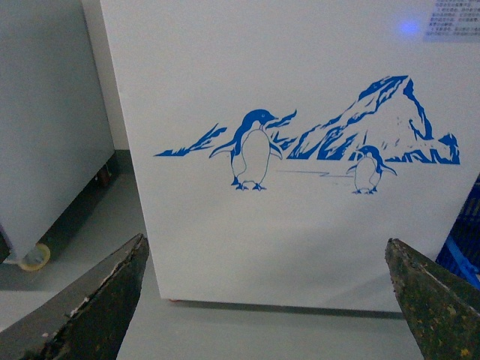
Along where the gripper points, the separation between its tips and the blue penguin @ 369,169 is 28.2 centimetres.
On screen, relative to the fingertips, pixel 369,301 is lower.
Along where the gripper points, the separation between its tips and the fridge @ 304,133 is 28.7 centimetres.
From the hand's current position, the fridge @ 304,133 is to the right.
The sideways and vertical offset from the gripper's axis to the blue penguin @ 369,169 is 16.7 centimetres to the right and 11.5 centimetres down.
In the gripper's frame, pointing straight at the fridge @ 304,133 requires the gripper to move down.
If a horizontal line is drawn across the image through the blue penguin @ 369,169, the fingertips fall below it.
